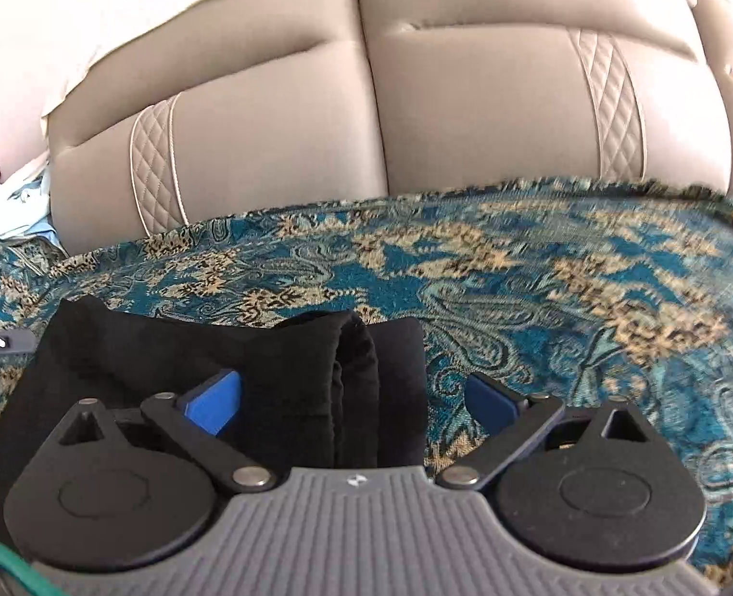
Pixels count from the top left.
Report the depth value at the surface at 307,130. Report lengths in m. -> 0.422 meters
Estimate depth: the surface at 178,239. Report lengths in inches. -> 17.4 inches
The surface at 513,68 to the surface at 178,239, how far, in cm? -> 50.1 centimeters
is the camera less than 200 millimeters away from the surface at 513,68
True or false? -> false
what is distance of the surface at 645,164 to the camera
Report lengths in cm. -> 36.2 centimeters
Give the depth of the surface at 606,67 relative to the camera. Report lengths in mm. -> 332 millimeters
